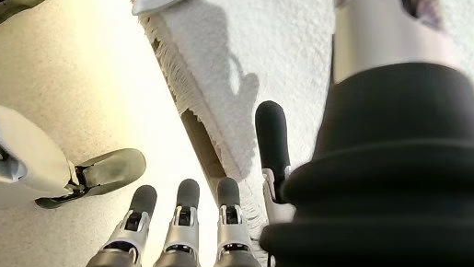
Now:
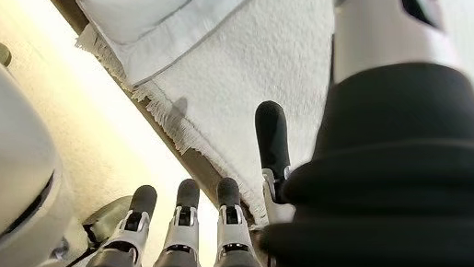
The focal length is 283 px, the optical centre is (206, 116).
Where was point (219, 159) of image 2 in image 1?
[215, 130]
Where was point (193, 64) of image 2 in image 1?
[212, 3]
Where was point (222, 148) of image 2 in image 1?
[220, 117]
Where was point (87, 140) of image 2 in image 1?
[107, 82]
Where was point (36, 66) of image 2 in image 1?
out of view
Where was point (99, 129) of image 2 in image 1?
[122, 74]
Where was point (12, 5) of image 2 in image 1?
out of view
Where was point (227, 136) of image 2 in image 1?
[230, 103]
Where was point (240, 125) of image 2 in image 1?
[249, 93]
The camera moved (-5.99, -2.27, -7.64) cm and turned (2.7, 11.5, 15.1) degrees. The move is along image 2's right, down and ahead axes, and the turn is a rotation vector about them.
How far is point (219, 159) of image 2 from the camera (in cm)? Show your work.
Match in image 1: (215, 130)
Lens distortion: small
Without the rotation = (215, 130) rotated by (-2.7, -11.5, -15.1) degrees = (164, 148)
Disparity in x = 164 - 219 = -55 px
Pixels from centre = 164 - 206 = -42 px
Depth = (focal length * move right - pixels from centre * move ahead) / disparity = (283 * (-5.99) - (-42) * (-7.64)) / (-55) = (-1695.17 - 320.88) / (-55) = -2016.05 / (-55) = 36.7 cm
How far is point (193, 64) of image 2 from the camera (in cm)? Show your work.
Match in image 1: (212, 3)
Lens distortion: small
Without the rotation = (212, 3) rotated by (-2.7, -11.5, -15.1) degrees = (127, 25)
Disparity in x = 127 - 193 = -66 px
Pixels from centre = 127 - 206 = -79 px
Depth = (focal length * move right - pixels from centre * move ahead) / disparity = (283 * (-5.99) - (-79) * (-7.64)) / (-66) = (-1695.17 - 603.56) / (-66) = -2298.73 / (-66) = 34.8 cm
